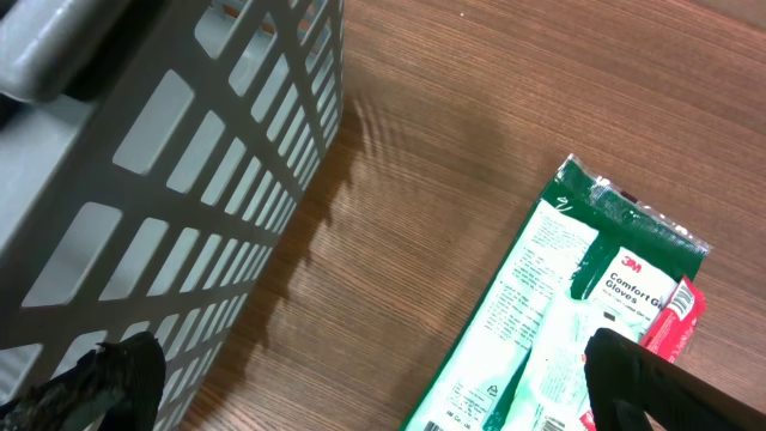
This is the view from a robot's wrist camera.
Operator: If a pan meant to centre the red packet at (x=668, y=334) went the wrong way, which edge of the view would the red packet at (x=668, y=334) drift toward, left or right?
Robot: right
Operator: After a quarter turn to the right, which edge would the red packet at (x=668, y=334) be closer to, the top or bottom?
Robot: bottom
